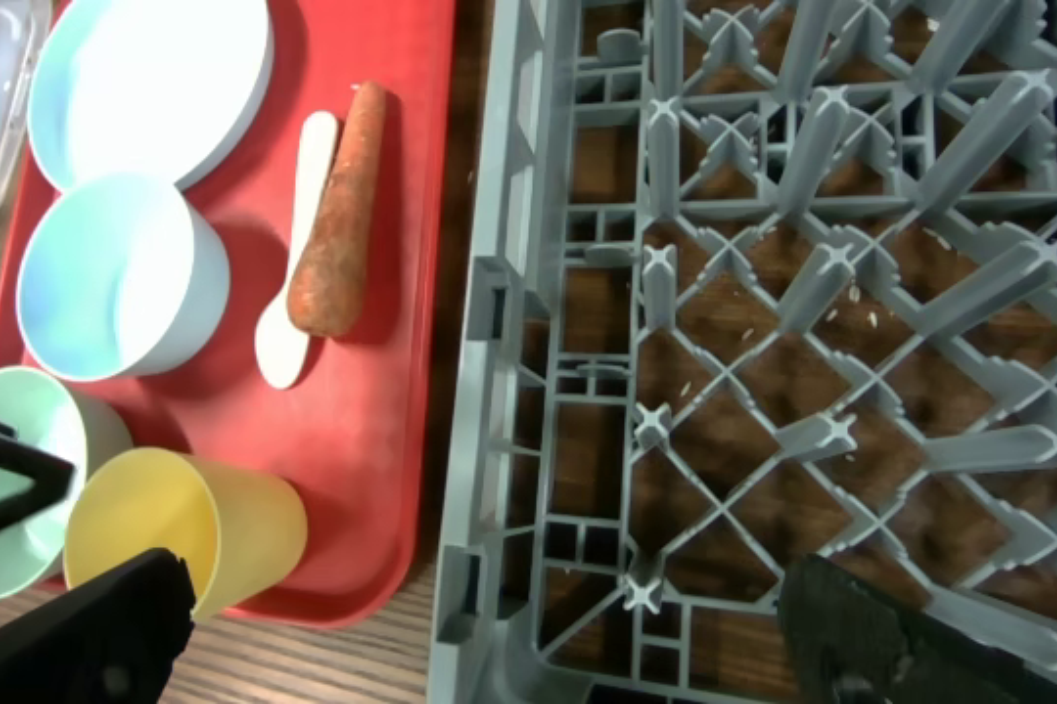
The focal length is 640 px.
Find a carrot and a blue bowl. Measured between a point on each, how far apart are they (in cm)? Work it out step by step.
Carrot: pixel (341, 216), depth ≈ 31.7 cm
Blue bowl: pixel (118, 274), depth ≈ 38.3 cm
Offset across the image ≈ 15.2 cm
Depth offset = 38.3 − 31.7 = 6.6 cm
Total distance = √(offset across the image² + depth offset²) = √(15.2² + 6.6²) = 16.6 cm
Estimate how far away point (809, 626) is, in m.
0.09
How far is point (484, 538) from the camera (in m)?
0.21
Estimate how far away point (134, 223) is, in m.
0.37
